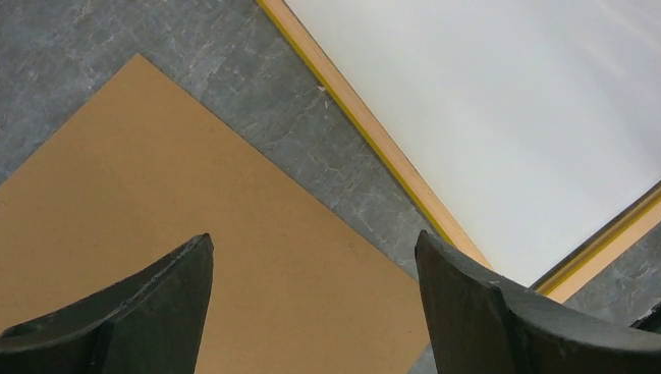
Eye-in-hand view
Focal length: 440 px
(1) Pixel [565, 357] is how far from the camera in mm? Number only.
Solution: 61
(2) Pixel [98, 169] is how far from the camera in mm? Number only.
Solution: 416
(3) Pixel [196, 310] is how far from the camera in mm? Number only.
Solution: 126
(4) Pixel [22, 165] is how far from the camera in mm? Number only.
Solution: 408
(5) Pixel [388, 246] is how far from the camera in mm? Number only.
Solution: 436
(6) Pixel [234, 255] is how far from the camera in mm? Number only.
Solution: 415
(7) Looking at this photo, what's the depth of pixel [454, 140] in mm? Number only.
Solution: 451
(8) Between pixel [98, 169] and pixel [388, 246], how far is it in mm? Number only.
Solution: 290
